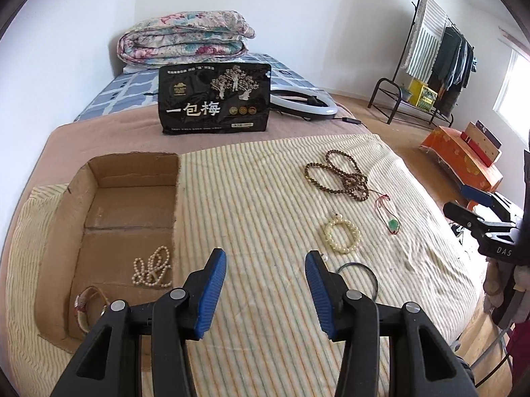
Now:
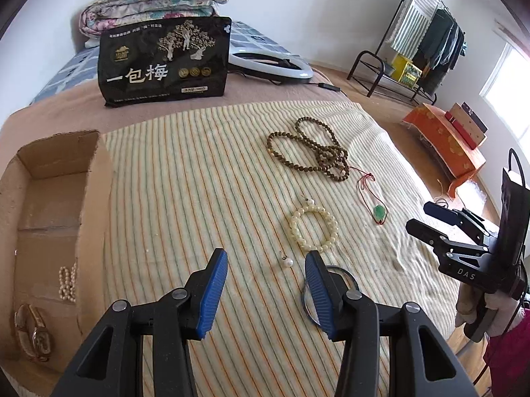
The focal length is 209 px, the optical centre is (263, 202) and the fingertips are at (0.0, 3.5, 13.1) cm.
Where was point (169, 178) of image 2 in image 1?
[232, 196]
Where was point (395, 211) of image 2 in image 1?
[407, 224]
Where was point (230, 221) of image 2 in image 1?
[281, 228]
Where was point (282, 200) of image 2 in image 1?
[318, 215]
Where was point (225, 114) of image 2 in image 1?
[270, 148]
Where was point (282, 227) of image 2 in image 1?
[319, 234]
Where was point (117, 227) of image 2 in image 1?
[191, 230]
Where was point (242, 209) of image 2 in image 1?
[289, 220]
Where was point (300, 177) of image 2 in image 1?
[331, 198]
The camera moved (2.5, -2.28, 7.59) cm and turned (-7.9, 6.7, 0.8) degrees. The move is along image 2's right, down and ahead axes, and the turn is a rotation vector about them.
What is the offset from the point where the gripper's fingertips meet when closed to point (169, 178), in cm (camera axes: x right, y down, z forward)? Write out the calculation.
Same point in image 1: (232, 196)
Lens distortion: too large to triangulate
Estimated depth: about 22.0 cm
Right of the camera: about -10.7 cm
Down from the camera: about -2.7 cm
Offset = (right, down, depth) - fingertips = (-10.7, -2.7, 22.0) - (0.0, 3.5, 13.1) = (-10.7, -6.2, 8.9) cm
Between the fingers? no
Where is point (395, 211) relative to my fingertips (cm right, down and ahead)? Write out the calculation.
Same point in image 1: (407, 224)
Lens distortion: too large to triangulate
Estimated depth: about 28.0 cm
Right of the camera: about 20.6 cm
Down from the camera: about 1.4 cm
Offset = (right, down, depth) - fingertips = (20.6, 1.4, 28.0) - (0.0, 3.5, 13.1) = (20.6, -2.1, 14.9) cm
Between the fingers? no
